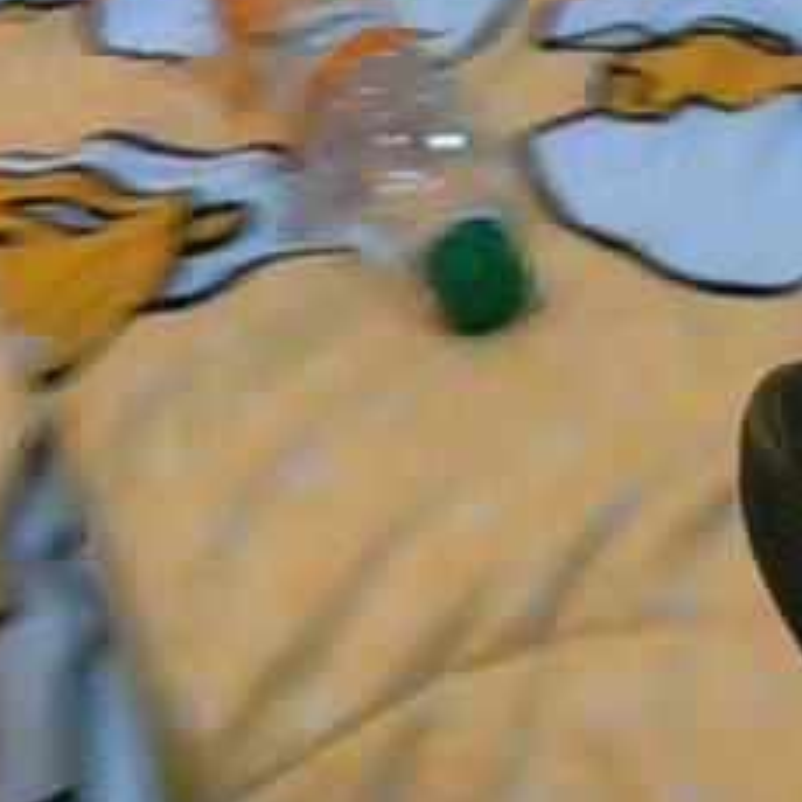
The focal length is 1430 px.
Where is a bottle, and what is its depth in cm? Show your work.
Location: (397, 183)
Edge pixels: (304, 174), (445, 83)
Apparent size = √((445 − 304)² + (174 − 83)²) = 168 px
Actual size ≈ 5.0 cm
Distance = focal length × actual size / apparent size = 1430 × 5.0 / 168 = 42.6 cm
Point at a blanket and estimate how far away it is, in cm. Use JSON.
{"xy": [306, 716], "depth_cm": 28.1}
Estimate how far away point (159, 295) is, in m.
0.384
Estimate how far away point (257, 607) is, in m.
0.298
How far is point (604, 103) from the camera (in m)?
0.463
